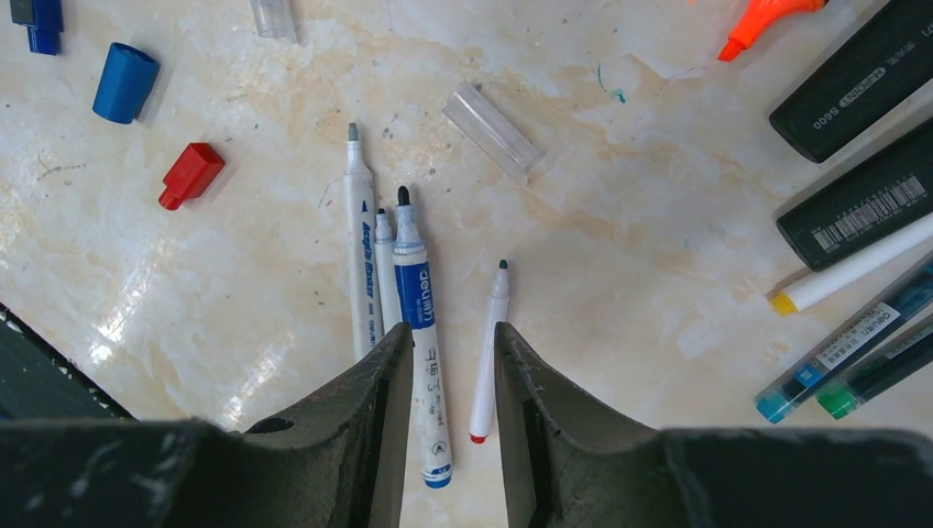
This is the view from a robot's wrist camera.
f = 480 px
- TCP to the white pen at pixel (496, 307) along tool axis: 3.7 cm
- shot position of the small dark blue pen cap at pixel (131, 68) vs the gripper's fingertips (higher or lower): higher
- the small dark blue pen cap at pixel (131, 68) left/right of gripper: left
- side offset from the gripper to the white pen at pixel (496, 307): right by 1.7 cm
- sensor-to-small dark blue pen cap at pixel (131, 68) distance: 19.9 cm
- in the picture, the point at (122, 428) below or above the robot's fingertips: below
